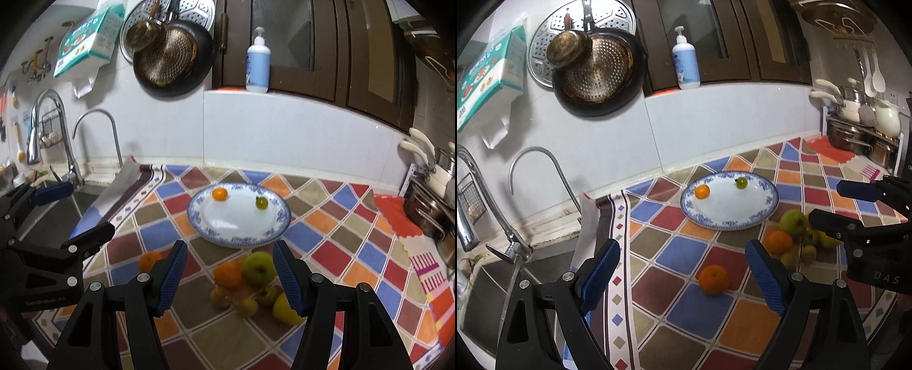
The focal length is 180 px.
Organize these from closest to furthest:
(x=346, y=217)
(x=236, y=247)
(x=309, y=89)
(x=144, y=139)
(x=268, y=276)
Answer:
(x=268, y=276)
(x=236, y=247)
(x=346, y=217)
(x=309, y=89)
(x=144, y=139)

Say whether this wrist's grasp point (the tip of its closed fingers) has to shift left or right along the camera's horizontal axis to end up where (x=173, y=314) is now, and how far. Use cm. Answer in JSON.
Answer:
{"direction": "left", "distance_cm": 7.6}

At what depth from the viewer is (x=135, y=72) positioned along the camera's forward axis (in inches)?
12.95

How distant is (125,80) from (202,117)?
0.931 ft

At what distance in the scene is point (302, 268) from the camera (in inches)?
3.31

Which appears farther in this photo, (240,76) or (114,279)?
(240,76)

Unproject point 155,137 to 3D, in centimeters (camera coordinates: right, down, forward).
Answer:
(-22.2, -17.3, 46.7)

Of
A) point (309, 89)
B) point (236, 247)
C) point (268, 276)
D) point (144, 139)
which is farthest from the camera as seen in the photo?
point (144, 139)

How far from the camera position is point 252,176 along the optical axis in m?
0.46

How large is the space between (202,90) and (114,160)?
1.270 ft

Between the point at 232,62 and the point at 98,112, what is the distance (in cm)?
47.0

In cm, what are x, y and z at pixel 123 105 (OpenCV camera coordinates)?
(-32.7, -27.8, 41.4)

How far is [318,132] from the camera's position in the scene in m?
0.41

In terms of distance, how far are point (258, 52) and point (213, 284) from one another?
0.49m

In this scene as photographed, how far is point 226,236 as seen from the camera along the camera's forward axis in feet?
1.01

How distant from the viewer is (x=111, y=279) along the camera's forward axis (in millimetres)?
214

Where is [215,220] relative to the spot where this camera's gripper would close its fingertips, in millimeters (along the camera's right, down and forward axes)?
(-31, 14, 224)

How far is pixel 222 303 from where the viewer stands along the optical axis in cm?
19.1

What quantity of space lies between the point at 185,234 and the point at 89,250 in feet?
0.74

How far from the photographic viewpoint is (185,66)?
31.8 centimetres

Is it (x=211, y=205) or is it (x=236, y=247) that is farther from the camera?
(x=211, y=205)

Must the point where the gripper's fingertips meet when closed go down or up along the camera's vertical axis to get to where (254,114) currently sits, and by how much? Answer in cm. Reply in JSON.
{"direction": "up", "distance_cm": 24.2}

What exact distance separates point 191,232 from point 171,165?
244 millimetres

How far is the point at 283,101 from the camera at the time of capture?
37.9 centimetres

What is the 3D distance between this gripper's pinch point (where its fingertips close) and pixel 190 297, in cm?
14.7

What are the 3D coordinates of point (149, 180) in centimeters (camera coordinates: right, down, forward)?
(-24.1, -4.3, 48.5)
